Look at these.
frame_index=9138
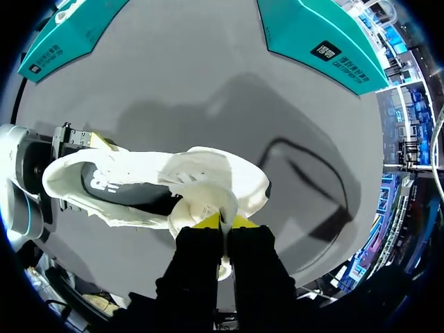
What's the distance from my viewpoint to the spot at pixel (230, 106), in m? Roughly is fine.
0.22
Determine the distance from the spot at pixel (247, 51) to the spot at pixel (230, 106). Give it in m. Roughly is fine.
0.13
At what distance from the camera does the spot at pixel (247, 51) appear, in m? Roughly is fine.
0.23
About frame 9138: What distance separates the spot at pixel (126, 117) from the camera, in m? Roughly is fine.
0.19
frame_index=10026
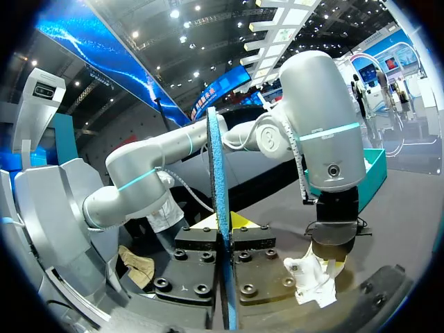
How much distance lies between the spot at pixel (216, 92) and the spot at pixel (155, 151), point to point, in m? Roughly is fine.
6.08
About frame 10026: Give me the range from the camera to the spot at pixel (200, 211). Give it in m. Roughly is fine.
2.81
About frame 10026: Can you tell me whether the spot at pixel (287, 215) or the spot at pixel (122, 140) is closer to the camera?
spot at pixel (287, 215)
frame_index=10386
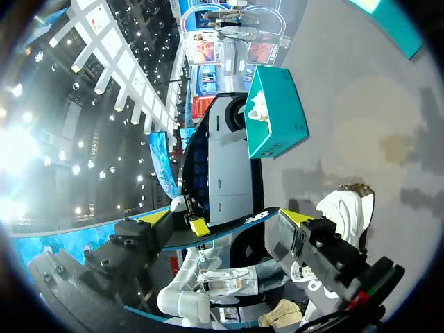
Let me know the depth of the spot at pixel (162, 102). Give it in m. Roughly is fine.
6.44
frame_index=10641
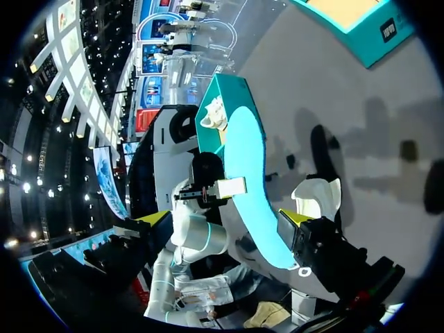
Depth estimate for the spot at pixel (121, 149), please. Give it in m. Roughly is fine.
5.11
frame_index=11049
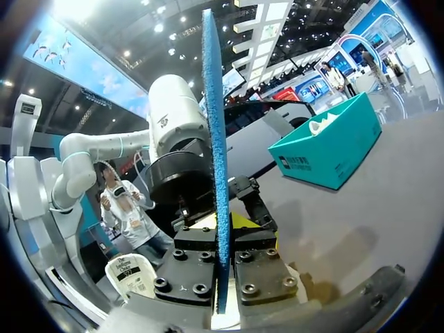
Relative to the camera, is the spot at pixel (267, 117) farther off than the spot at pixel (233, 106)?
No
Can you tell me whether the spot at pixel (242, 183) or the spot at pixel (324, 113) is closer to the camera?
spot at pixel (242, 183)
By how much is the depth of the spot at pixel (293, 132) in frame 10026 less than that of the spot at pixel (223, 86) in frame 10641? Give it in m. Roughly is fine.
0.33
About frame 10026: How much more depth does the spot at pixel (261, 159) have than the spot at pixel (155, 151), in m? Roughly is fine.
2.31
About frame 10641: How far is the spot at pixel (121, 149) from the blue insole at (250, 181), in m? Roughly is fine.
6.65
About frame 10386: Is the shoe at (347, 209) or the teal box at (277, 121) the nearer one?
shoe
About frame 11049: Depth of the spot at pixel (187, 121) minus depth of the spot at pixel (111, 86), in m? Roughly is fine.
-3.77
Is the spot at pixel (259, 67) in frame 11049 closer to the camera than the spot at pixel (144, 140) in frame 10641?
No
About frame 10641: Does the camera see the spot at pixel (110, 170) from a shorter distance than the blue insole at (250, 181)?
No
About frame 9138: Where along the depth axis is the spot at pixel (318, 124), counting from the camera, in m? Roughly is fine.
0.26
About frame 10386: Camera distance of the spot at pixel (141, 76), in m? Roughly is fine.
5.26
